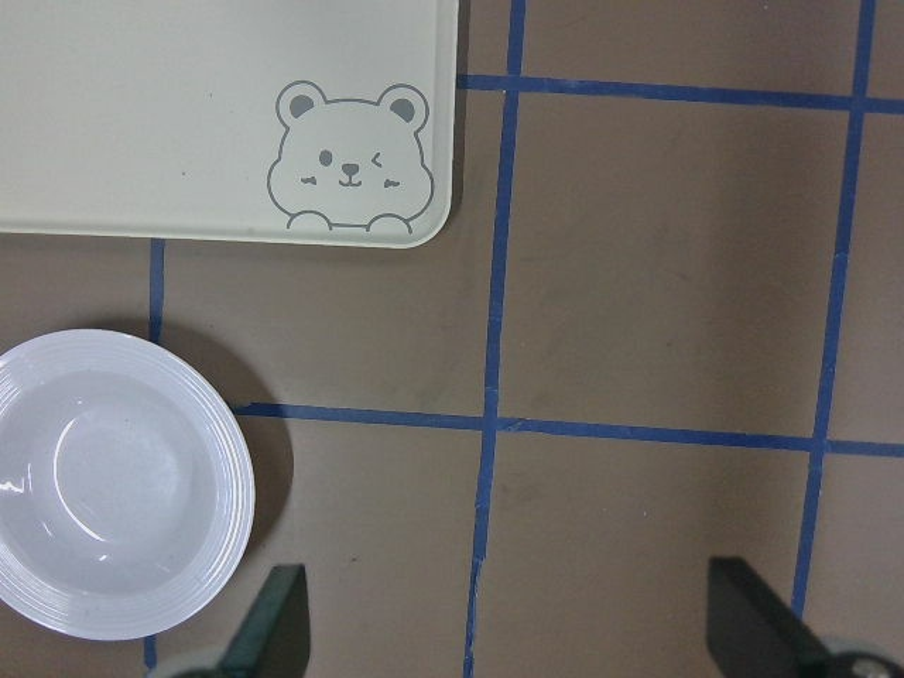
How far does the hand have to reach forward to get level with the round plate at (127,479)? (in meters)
0.309 m
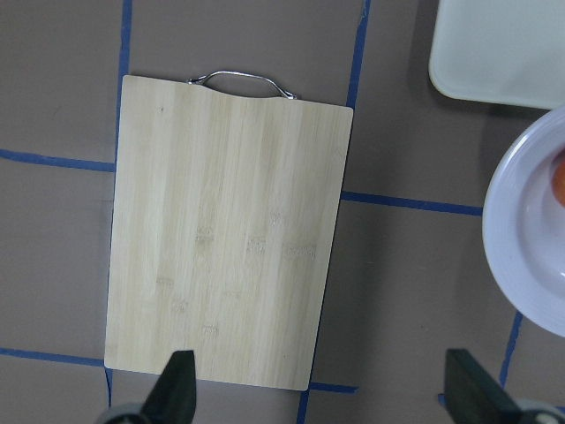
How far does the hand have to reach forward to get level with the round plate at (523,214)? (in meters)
0.287 m
